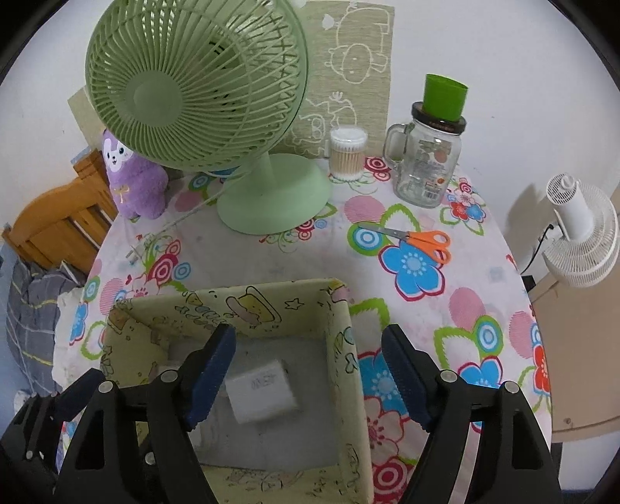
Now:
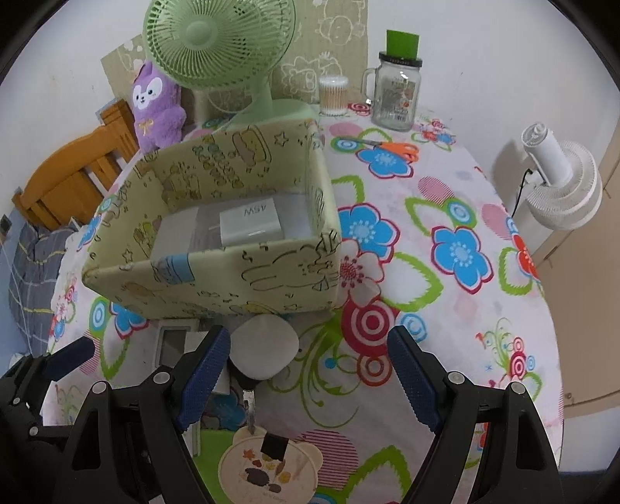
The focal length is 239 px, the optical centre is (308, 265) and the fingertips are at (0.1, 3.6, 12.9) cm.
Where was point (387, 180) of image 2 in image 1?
[416, 303]
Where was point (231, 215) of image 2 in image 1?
[238, 386]
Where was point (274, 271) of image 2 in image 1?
out of view
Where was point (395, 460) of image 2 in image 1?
out of view
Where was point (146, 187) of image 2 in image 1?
[130, 340]
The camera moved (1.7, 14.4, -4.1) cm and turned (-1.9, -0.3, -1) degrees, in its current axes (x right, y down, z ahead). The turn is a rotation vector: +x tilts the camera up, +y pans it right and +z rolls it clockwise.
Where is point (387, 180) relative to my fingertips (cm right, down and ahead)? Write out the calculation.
Match in image 1: (416, 303)
Lens distortion: too large to triangulate
Estimated depth ≈ 28.0 cm
Right of the camera ≈ 10.2 cm
Down from the camera ≈ -10.8 cm
From the fingertips = (right, down, depth) − fingertips = (10.2, -10.8, 28.0) − (0.1, 3.6, 12.9) = (10.1, -14.4, 15.1) cm
Between the fingers? no
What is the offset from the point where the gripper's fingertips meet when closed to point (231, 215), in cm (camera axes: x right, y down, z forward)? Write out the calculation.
Match in image 1: (238, 386)
Lens distortion: too large to triangulate
Estimated depth ≈ 21.8 cm
Right of the camera ≈ -7.3 cm
Down from the camera ≈ -4.8 cm
From the fingertips = (right, down, depth) − fingertips = (-7.3, -4.8, 21.8) − (0.1, 3.6, 12.9) = (-7.4, -8.4, 8.9) cm
Between the fingers? no
